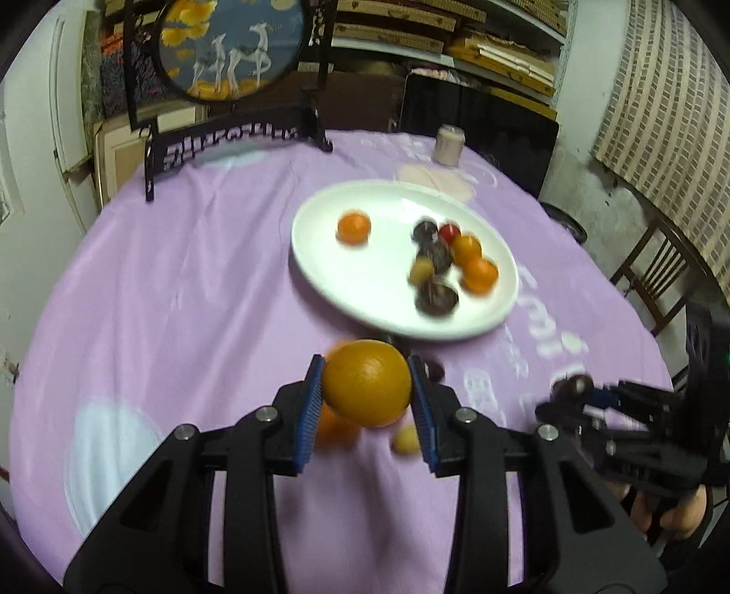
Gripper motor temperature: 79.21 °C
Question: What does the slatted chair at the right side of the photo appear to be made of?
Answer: Dark wood.

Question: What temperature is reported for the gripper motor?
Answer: The reported gripper motor temperature is 79.21 °C.

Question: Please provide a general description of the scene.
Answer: The camera looks over a cloth-covered table in a cluttered room, while a black gripper with blue pads holds a round orange item in the foreground. Several small, fruit-like items are on the table, some of them in a dish. Another gripper is visible at the right, with a person's hand near it.

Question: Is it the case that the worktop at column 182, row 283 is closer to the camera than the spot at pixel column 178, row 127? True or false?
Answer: True.

